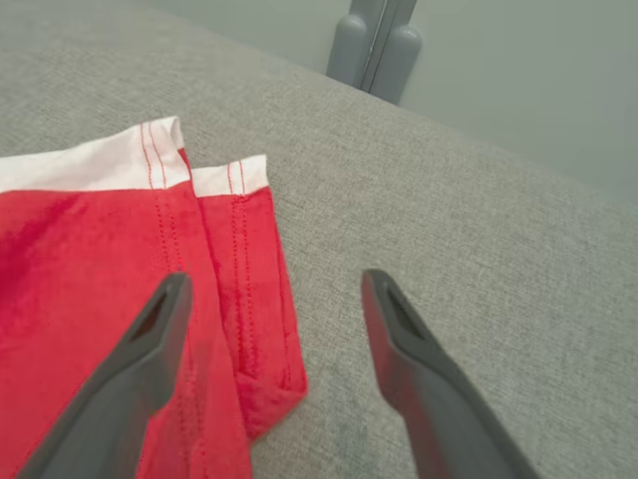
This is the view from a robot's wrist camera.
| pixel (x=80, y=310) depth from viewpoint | 0.141 m |
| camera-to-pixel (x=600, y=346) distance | 0.195 m |
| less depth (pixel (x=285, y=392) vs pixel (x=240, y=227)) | pixel (x=285, y=392) |
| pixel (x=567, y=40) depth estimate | 0.470 m |
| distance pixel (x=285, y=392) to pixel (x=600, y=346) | 0.138 m |
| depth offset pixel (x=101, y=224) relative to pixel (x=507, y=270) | -0.050 m |
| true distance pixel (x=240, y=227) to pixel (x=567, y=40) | 0.451 m |
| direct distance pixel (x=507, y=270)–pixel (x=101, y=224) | 0.178 m |
